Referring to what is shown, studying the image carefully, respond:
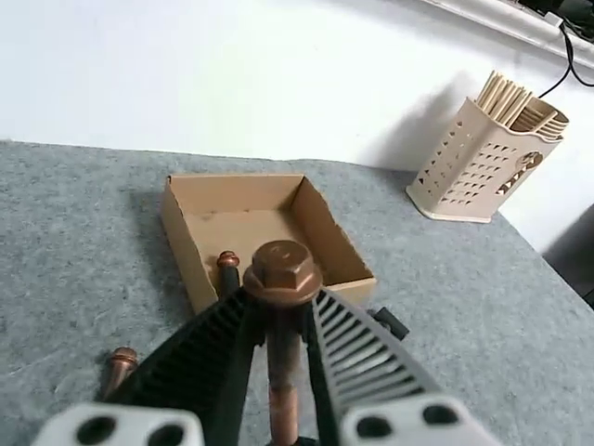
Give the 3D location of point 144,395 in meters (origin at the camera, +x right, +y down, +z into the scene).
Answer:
(-0.031, 0.035, 0.084)

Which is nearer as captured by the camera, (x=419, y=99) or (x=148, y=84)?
(x=148, y=84)

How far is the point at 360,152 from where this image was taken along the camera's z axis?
0.612 meters

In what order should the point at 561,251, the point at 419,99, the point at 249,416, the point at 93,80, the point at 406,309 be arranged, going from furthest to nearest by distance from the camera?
1. the point at 561,251
2. the point at 419,99
3. the point at 406,309
4. the point at 93,80
5. the point at 249,416

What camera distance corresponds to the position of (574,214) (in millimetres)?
989

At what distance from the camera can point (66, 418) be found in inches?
2.84

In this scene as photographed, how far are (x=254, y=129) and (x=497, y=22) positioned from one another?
0.312m

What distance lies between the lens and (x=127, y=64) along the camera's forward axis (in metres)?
0.400

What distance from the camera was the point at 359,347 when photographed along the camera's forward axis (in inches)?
3.79

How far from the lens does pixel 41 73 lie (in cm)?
37.7

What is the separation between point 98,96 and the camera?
0.411m

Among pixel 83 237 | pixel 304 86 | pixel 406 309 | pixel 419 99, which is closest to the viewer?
pixel 83 237

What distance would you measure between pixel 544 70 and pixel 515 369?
0.451 m

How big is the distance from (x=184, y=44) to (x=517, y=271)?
0.506 meters

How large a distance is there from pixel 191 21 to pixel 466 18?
0.331 m

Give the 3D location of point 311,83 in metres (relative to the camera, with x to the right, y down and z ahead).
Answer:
(0.016, -0.164, 0.495)

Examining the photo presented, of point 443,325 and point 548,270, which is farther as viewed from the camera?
point 548,270

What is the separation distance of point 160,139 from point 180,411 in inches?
16.94

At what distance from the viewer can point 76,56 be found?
14.86 inches

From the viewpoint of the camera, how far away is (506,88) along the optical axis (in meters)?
0.517

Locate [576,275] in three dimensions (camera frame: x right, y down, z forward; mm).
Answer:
(831, 159, 1251)

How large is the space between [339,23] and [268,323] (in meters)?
0.417

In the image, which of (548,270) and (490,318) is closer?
(490,318)
